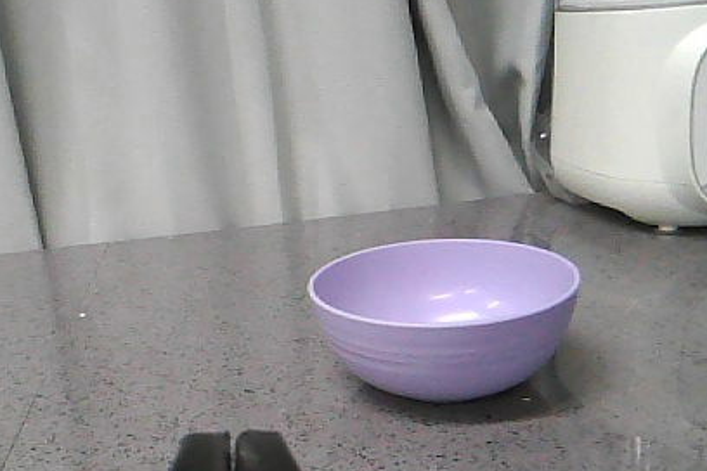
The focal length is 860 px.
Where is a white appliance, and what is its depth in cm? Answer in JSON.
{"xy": [673, 18], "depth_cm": 58.4}
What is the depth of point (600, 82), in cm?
64.1
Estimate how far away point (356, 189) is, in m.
0.821
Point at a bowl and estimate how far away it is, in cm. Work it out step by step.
Pixel: (449, 338)
Endpoints: (317, 320), (569, 320)
Span in pixels = 569 - 317 = 252 px
True span ~ 11.8 cm
Depth = focal length * true span / span in pixels = 860 * 11.8 / 252 = 40.3 cm
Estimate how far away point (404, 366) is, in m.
0.416
